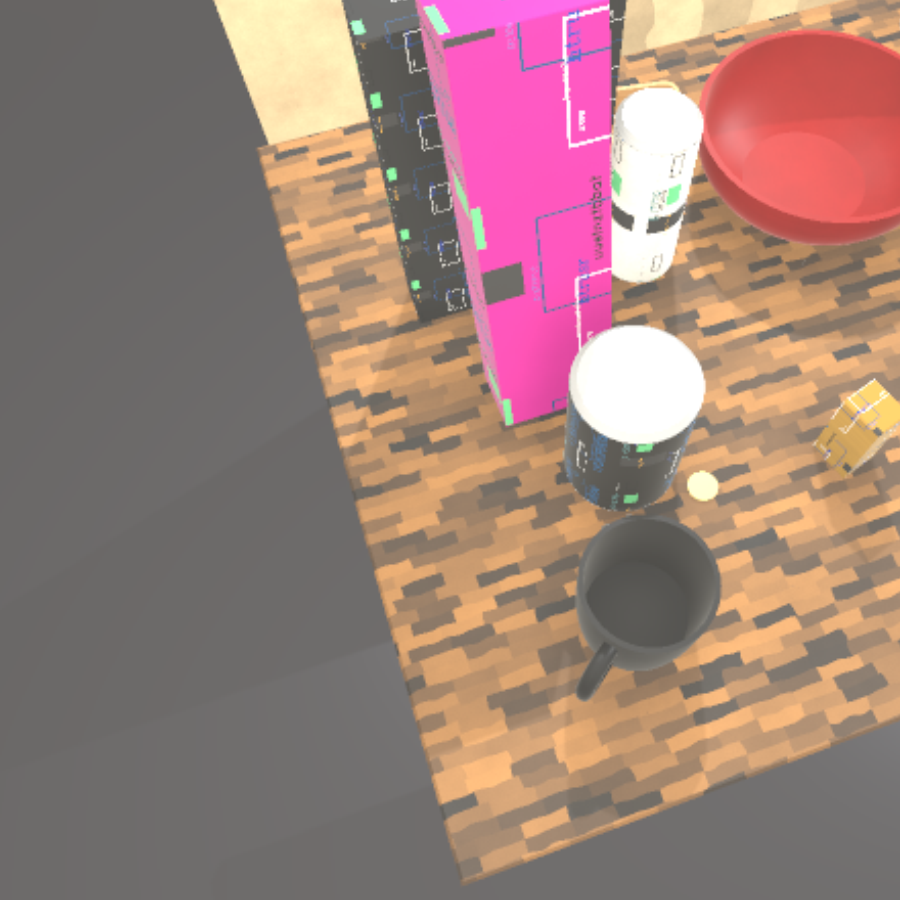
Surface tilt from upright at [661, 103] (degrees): 90
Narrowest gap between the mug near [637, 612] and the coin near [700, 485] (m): 0.05
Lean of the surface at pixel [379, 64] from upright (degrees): 0
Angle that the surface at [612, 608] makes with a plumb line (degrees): 90
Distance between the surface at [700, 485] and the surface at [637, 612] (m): 0.10
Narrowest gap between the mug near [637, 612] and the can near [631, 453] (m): 0.03
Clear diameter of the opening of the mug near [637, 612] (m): 0.07
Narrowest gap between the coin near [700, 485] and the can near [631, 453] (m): 0.01
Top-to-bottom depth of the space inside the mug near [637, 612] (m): 0.07
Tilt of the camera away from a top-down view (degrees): 25
